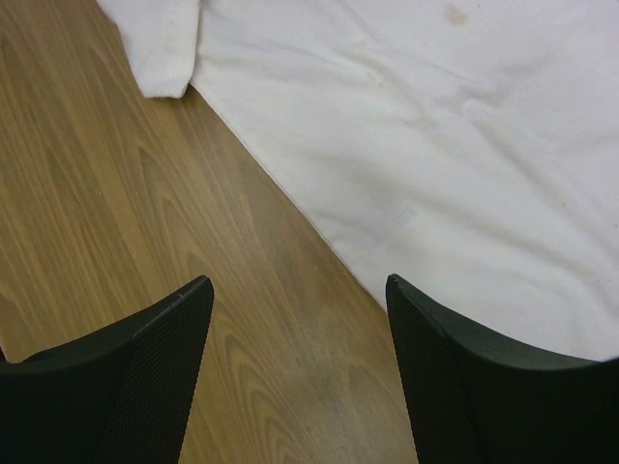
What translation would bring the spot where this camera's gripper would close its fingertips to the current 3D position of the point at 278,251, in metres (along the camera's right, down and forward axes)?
(-0.017, -0.008, 0.111)

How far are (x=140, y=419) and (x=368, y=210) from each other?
7.31 inches

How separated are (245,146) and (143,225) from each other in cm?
9.8

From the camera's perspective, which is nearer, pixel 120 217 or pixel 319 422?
pixel 319 422

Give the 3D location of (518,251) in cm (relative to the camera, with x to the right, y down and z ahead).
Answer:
(12.4, 1.1, 22.6)

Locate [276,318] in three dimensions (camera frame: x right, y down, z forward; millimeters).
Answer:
(-24, 57, 257)

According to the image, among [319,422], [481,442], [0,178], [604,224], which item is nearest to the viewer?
[481,442]

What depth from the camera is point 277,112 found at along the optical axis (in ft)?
0.87

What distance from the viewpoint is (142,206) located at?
28.5cm

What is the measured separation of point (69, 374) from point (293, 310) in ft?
0.64

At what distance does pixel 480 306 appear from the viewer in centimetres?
23.0

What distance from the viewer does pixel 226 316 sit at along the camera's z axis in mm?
265

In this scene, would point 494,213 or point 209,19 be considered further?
point 209,19

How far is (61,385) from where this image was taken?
6.2cm

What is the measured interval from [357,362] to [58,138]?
0.29 meters

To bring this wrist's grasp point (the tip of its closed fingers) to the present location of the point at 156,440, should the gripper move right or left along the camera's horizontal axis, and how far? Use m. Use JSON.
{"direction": "left", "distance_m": 0.035}

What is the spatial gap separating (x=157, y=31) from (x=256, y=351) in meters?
0.24

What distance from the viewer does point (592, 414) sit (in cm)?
4.5

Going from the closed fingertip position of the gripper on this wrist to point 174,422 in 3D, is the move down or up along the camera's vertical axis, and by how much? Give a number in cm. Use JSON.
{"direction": "down", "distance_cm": 3.6}

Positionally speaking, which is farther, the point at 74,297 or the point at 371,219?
the point at 74,297

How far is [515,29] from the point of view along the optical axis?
0.762ft

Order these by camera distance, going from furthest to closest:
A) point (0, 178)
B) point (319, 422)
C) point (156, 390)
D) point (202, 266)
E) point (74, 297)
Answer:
point (0, 178)
point (74, 297)
point (202, 266)
point (319, 422)
point (156, 390)

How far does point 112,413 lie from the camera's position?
0.08 meters

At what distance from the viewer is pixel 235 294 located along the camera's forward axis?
265mm

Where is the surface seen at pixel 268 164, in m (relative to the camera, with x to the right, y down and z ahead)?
(-0.030, -0.048, 0.264)

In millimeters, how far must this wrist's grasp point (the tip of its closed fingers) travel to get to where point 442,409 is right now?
74

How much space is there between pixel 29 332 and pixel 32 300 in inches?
1.00
